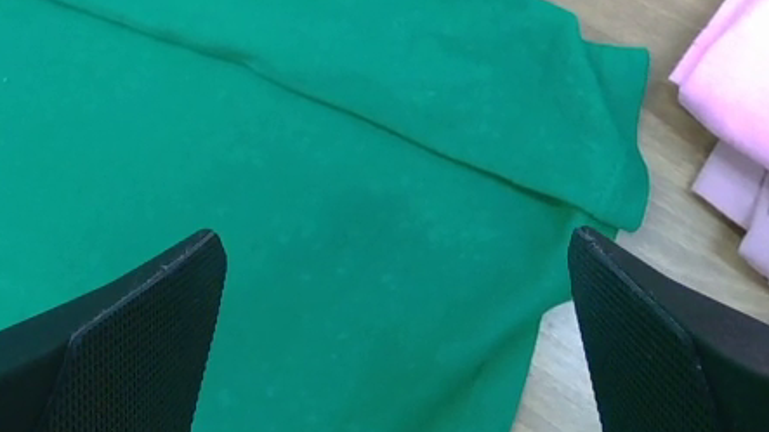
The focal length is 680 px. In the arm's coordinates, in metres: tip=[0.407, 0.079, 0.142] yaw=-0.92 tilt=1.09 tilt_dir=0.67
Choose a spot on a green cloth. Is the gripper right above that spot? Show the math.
Green cloth: at (127, 51)
Spot straight below the gripper: (418, 271)
Gap right in the picture ~ -0.124 m
Gap up in the picture ~ 0.096 m
Picture right, in the arm's axes = (cos(yaw), sin(yaw)) = (cos(-0.92), sin(-0.92)) = (0.606, -0.796)
Picture up, in the arm's axes = (-sin(yaw), cos(yaw)) = (0.796, 0.606)
Move = gap right * picture right + gap up * picture up = -0.124 * (0.606, -0.796) + 0.096 * (0.796, 0.606) = (0.001, 0.157) m
Target = tip + move = (0.407, 0.079) + (0.001, 0.157) = (0.408, 0.236) m
Distance to move = sqrt(0.001**2 + 0.157**2) = 0.157 m
Lined up (within 0.02 m)? 0.157 >= 0.02, so no
